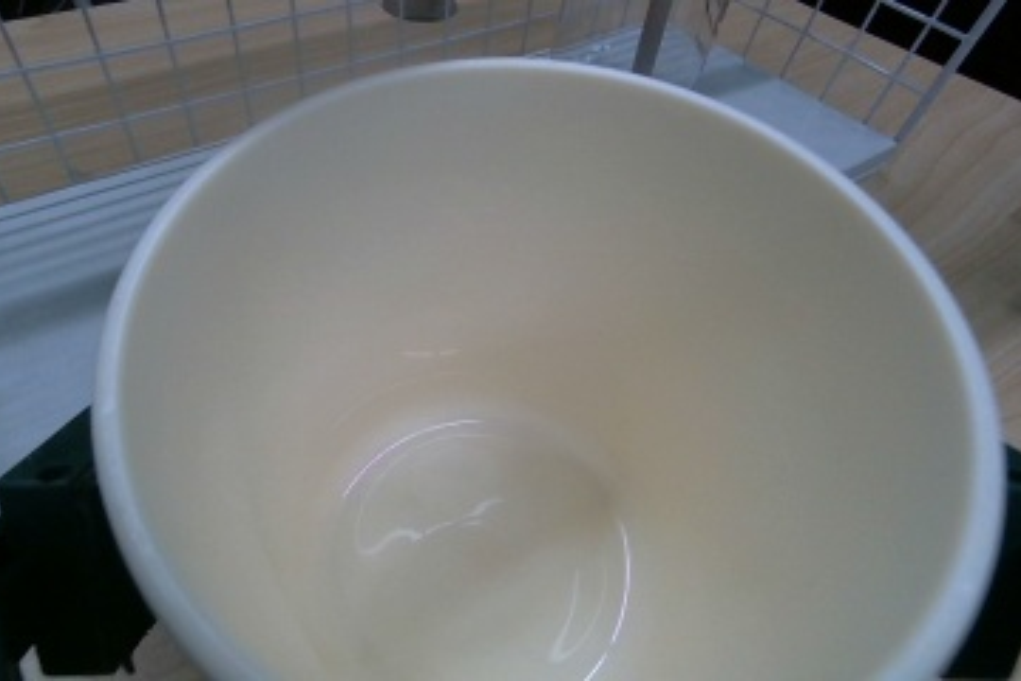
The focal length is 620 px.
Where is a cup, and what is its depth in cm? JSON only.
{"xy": [537, 353], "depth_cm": 12.9}
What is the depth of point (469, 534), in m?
0.122
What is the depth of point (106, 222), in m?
0.230
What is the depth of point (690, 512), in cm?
10.3
